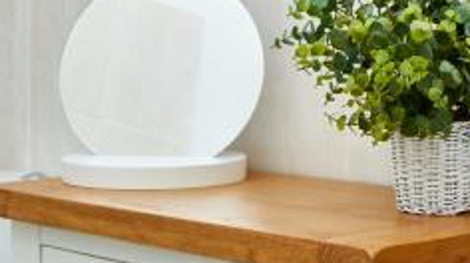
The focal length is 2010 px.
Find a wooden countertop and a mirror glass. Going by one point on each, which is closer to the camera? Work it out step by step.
Wooden countertop: pixel (285, 226), depth: about 230.5 cm
Mirror glass: pixel (162, 68), depth: about 284.1 cm
Compare the depths: 230.5 < 284.1
Answer: wooden countertop
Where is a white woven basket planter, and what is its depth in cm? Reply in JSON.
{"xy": [439, 172], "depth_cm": 237.0}
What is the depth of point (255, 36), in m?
2.81
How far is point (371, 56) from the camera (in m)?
2.36
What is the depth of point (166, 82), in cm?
283.4
